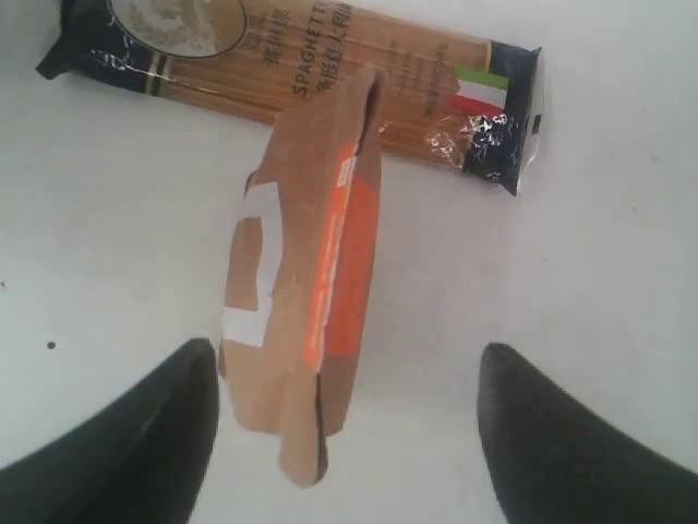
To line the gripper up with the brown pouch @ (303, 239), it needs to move 14 mm to the left.
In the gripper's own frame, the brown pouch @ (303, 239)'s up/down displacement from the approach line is 6 mm up.
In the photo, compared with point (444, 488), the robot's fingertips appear higher.
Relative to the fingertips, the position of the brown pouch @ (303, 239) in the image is higher.
